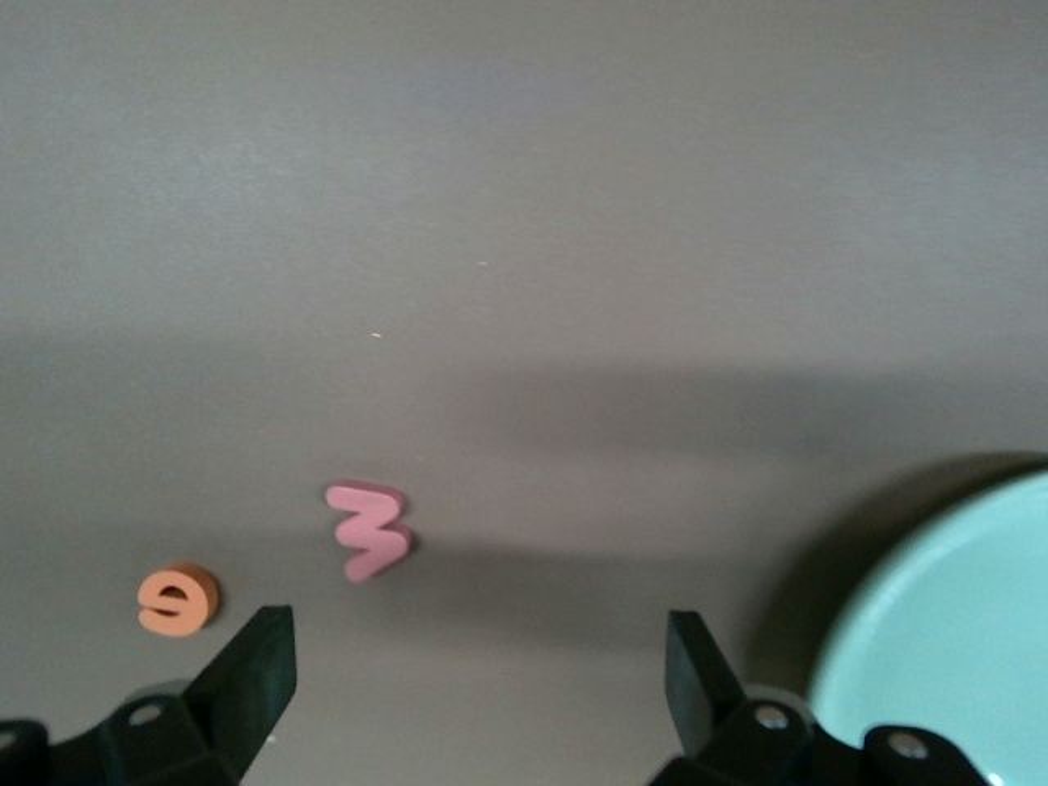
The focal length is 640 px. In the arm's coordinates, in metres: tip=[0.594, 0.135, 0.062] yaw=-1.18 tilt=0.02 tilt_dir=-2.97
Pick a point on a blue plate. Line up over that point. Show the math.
Blue plate: at (937, 647)
Where the gripper would land: (497, 534)
Offset right in the image ≈ 0.162 m
Offset up in the image ≈ -0.045 m
Image right, in the arm's axes = (cos(yaw), sin(yaw)) = (cos(-1.18), sin(-1.18)) = (0.381, -0.925)
Image up, in the arm's axes = (-sin(yaw), cos(yaw)) = (0.925, 0.381)
Move = offset right · image right + offset up · image up = 0.162 · (0.381, -0.925) + (-0.045) · (0.925, 0.381) = (0.020, -0.167) m
Goal = tip + move = (0.594, 0.135) + (0.020, -0.167) = (0.614, -0.032) m
Length of the move = √(0.020² + (-0.167)²) = 0.168 m
Already lined up (within 0.02 m)? 0.168 ≥ 0.02, so no
